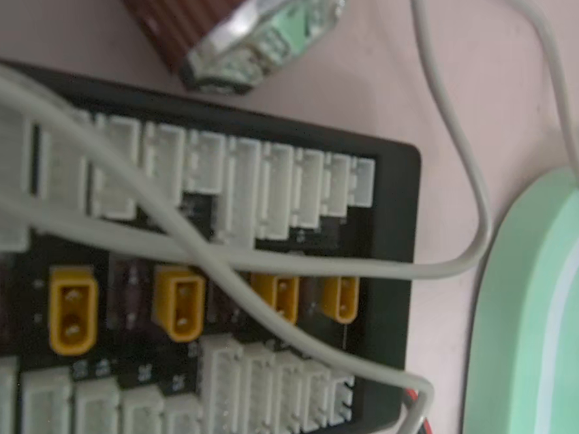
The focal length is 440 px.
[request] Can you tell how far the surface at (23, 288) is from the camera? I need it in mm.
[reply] 74
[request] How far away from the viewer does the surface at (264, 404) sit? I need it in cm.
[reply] 8.6
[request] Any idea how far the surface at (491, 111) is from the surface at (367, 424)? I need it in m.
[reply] 0.103
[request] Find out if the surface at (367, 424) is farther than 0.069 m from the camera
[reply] yes
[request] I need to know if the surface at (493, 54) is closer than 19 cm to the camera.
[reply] yes
